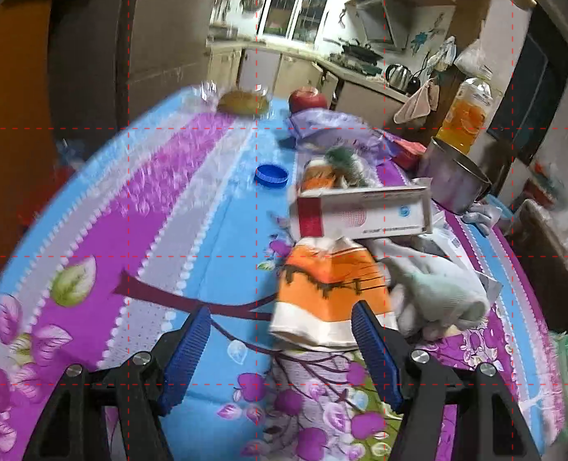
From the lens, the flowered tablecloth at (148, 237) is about 20.1 cm away.
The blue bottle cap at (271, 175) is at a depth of 29.8 cm.
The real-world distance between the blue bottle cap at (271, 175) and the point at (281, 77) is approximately 272.2 cm.
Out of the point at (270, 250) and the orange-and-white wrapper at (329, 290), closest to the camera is the orange-and-white wrapper at (329, 290).
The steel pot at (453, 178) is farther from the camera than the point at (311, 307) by 18.1 cm.
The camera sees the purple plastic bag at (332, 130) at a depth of 35.3 cm.
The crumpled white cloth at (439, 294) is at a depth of 16.3 cm.
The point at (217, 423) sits 11.5 cm from the camera.
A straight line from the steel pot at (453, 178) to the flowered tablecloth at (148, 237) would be 43.8 cm long.
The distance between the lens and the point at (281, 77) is 245.9 cm.
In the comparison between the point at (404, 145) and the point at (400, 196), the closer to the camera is the point at (400, 196).
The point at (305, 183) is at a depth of 27.0 cm.
